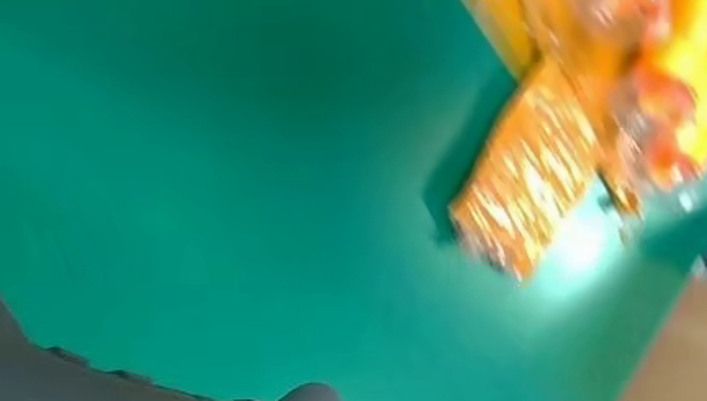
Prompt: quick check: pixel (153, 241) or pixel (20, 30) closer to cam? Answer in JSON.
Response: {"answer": "pixel (20, 30)"}

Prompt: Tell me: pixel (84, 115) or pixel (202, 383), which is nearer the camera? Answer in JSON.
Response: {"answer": "pixel (84, 115)"}

